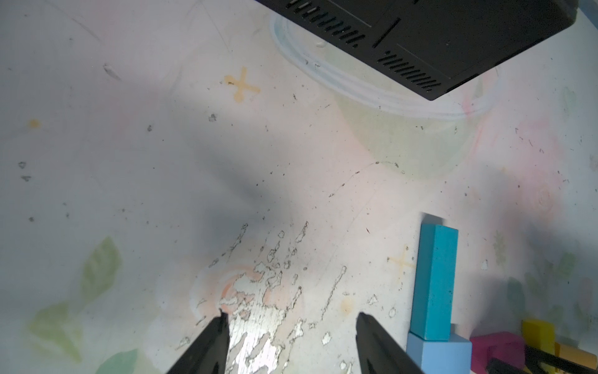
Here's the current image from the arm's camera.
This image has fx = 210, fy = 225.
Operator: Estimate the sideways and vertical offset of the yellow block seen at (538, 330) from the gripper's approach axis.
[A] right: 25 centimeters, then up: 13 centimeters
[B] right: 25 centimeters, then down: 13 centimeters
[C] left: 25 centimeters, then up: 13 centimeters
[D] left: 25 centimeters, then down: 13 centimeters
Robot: B
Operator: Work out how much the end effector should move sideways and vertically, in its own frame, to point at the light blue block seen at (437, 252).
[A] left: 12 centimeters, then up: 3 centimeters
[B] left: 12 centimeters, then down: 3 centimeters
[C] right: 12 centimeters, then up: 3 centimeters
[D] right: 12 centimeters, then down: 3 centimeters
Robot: D
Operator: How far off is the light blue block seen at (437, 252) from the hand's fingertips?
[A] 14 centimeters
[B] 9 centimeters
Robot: A
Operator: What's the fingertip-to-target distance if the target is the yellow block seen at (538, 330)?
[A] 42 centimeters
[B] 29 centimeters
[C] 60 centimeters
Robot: B
